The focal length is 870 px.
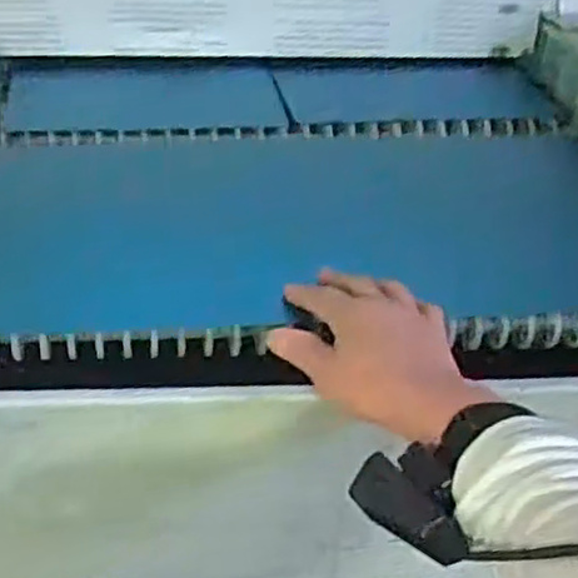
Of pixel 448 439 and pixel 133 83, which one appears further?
pixel 133 83

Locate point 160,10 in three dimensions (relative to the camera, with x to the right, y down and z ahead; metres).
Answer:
(-0.154, -0.327, 1.043)

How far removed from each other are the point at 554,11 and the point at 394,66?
0.655 ft

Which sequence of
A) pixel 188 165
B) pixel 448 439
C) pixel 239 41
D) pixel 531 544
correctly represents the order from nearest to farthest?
pixel 531 544 < pixel 448 439 < pixel 188 165 < pixel 239 41

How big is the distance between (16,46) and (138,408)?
599 millimetres

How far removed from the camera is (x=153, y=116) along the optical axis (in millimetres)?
1040

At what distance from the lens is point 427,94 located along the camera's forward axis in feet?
3.723

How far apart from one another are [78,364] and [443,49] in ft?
2.398

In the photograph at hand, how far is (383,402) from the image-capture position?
510 millimetres

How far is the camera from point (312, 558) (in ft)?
2.277

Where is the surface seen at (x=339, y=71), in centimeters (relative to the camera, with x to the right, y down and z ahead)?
(6.2, -27.6, 115.3)

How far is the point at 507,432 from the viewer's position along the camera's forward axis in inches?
17.54

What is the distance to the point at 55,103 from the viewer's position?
101.9 centimetres

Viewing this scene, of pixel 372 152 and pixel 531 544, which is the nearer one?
pixel 531 544

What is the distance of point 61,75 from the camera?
1.069 metres

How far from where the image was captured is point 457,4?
3.706 feet

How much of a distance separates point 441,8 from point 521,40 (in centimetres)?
12.3

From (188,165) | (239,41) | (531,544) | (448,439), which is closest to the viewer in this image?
(531,544)

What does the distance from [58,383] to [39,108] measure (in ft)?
1.574

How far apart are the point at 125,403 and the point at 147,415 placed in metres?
0.018

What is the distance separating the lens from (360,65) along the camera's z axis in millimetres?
1170

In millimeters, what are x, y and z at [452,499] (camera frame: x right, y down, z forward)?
(82, 108, 447)

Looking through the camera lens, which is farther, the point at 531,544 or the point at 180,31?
the point at 180,31
